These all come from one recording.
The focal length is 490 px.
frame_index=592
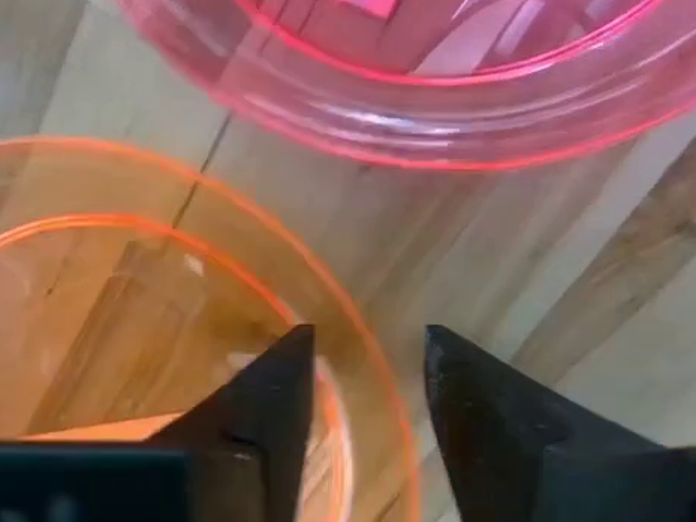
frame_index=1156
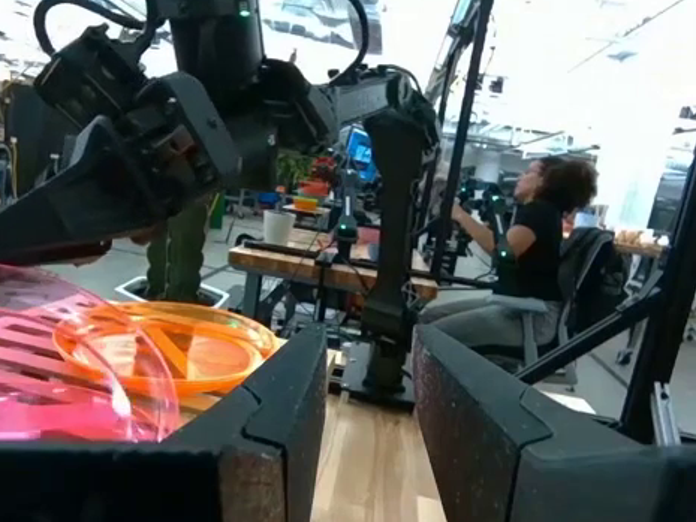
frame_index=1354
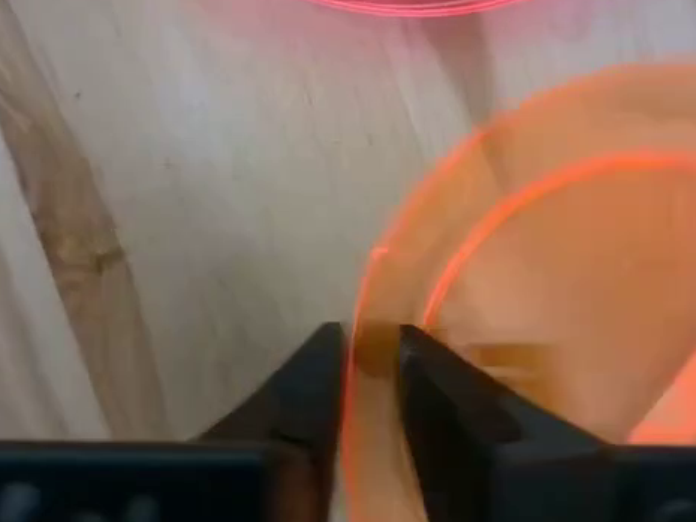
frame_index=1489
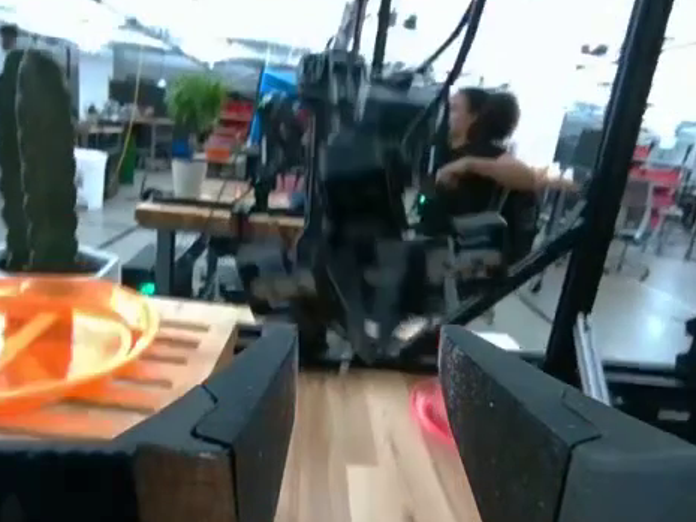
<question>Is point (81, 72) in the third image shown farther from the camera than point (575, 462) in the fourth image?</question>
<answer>yes</answer>
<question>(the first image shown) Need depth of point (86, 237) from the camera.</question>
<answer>4.7 inches</answer>
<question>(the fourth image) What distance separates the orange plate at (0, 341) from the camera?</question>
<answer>10.2 inches</answer>
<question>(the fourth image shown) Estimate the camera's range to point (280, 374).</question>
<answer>3.2 inches</answer>
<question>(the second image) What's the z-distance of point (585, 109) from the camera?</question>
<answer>176.1 inches</answer>
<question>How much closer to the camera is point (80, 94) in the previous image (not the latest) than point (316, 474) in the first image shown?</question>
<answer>0.8 inches</answer>
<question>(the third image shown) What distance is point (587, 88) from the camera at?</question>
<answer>4.9 inches</answer>
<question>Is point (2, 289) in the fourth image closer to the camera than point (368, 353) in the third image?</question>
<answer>no</answer>
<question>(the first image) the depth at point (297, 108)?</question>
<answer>4.3 inches</answer>
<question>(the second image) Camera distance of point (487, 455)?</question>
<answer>2.7 inches</answer>
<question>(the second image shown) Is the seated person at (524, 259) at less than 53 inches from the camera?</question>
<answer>no</answer>
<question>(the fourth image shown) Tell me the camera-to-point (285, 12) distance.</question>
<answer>179.2 inches</answer>
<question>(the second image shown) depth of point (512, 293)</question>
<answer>82.0 inches</answer>
